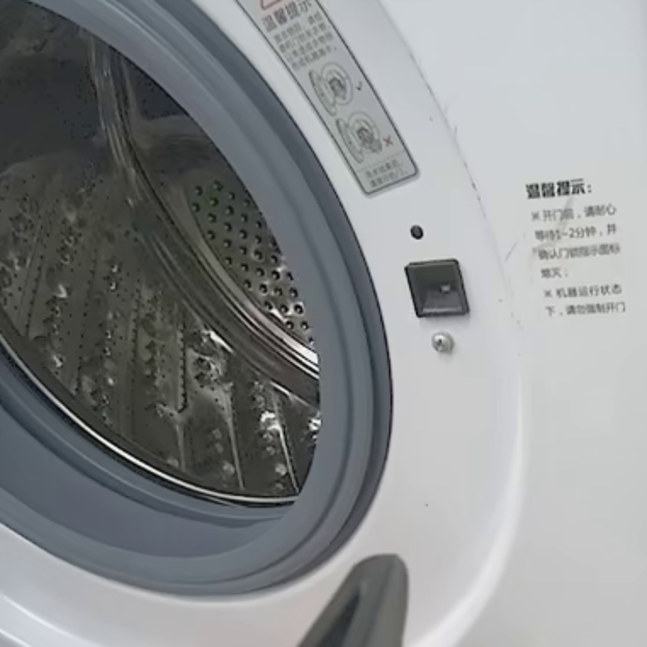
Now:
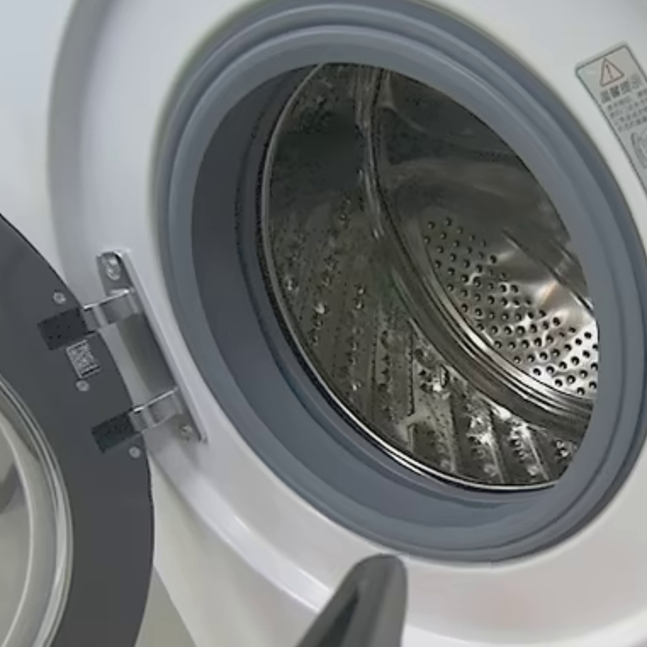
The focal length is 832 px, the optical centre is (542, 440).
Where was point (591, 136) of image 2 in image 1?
[263, 75]
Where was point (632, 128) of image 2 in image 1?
[309, 64]
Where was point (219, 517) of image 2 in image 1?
out of view
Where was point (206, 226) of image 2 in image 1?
out of view
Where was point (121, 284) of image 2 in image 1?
out of view
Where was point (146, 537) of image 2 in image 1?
out of view
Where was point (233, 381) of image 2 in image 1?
out of view
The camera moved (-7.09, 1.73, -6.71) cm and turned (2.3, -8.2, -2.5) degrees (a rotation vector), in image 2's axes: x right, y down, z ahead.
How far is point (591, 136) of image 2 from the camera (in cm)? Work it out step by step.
Same point in image 1: (263, 75)
Lens distortion: small
With the camera's turn undone = (263, 75) rotated by (-2.3, 8.2, 2.5) degrees = (408, 117)
Shift in x = 408 - 591 = -183 px
Pixels from centre = 408 - 542 = -134 px
Depth = (focal length * move right - pixels from centre * move ahead) / shift = (832 * (-7.09) - (-134) * (-6.71)) / (-183) = (-5898.88 - 899.14) / (-183) = -6798.02 / (-183) = 37.1 cm
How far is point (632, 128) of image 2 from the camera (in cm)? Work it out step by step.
Same point in image 1: (309, 64)
Lens distortion: small
With the camera's turn undone = (309, 64) rotated by (-2.3, 8.2, 2.5) degrees = (451, 106)
Shift in x = 451 - 632 = -181 px
Pixels from centre = 451 - 542 = -91 px
Depth = (focal length * move right - pixels from centre * move ahead) / shift = (832 * (-7.09) - (-91) * (-6.71)) / (-181) = (-5898.88 - 610.61) / (-181) = -6509.49 / (-181) = 36.0 cm
